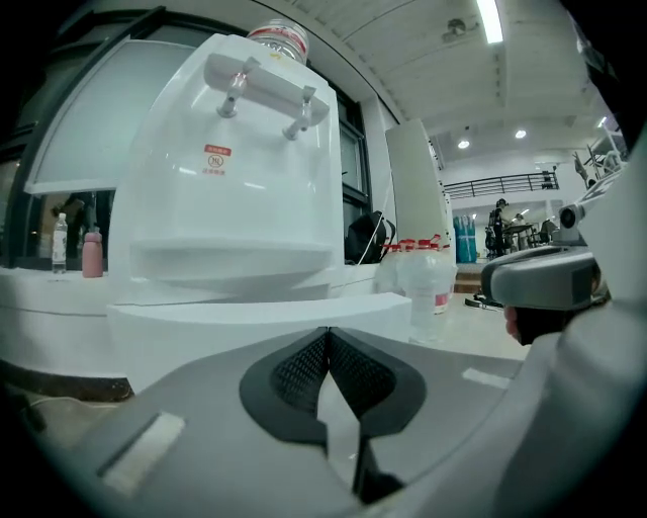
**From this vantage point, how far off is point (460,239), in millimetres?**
2239 mm

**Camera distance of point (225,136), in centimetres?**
15.0 cm

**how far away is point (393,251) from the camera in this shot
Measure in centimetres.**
96.7 cm

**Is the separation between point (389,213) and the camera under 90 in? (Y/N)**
Y

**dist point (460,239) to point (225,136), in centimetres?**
332.4 cm

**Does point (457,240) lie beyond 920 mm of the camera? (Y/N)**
Y

